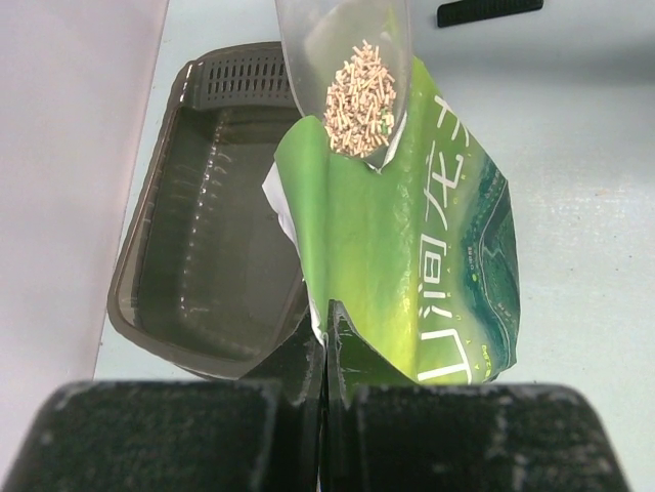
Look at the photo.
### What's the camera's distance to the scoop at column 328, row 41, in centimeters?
roughly 17.9 cm

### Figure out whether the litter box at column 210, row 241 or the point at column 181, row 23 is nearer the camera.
the litter box at column 210, row 241

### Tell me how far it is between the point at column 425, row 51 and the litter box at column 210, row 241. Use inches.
roughly 13.1 in

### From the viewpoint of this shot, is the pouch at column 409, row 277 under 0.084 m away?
no

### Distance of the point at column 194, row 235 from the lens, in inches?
roughly 20.1 in

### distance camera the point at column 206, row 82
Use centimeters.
roughly 44.1 cm

